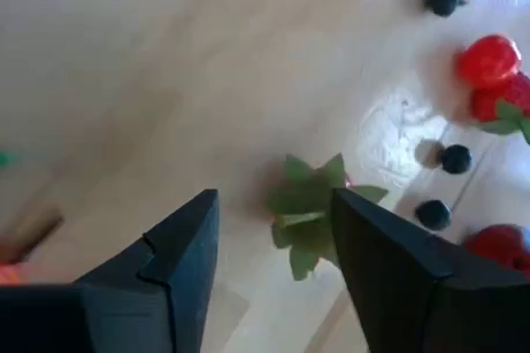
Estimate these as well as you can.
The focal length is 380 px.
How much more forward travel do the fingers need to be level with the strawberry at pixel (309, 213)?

11mm

